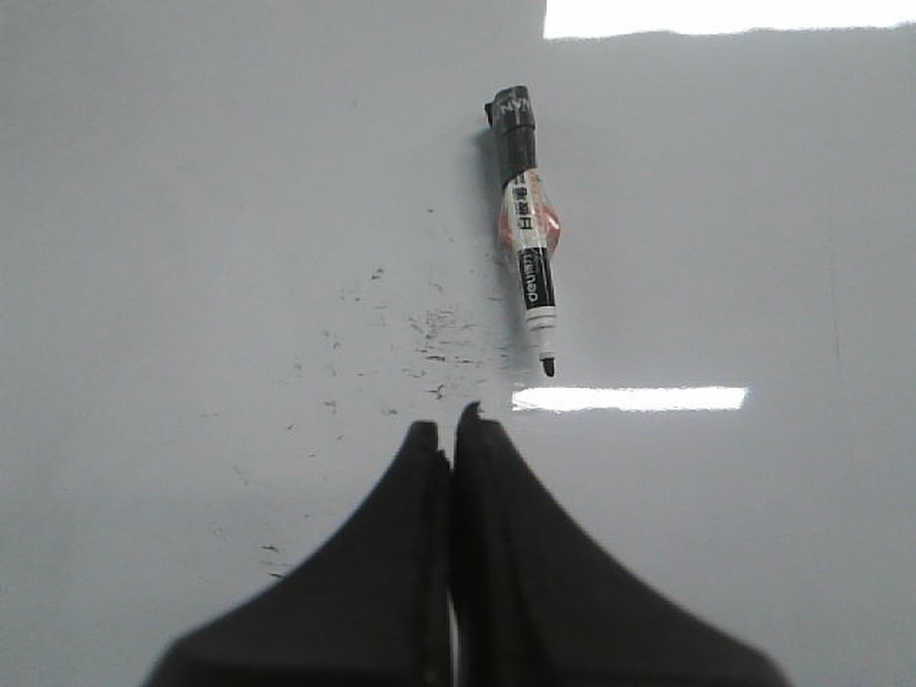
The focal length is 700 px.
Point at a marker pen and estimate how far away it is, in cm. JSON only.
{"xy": [528, 244], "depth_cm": 32.2}
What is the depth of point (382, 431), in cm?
33.1
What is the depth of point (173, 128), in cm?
35.8
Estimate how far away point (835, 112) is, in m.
0.36
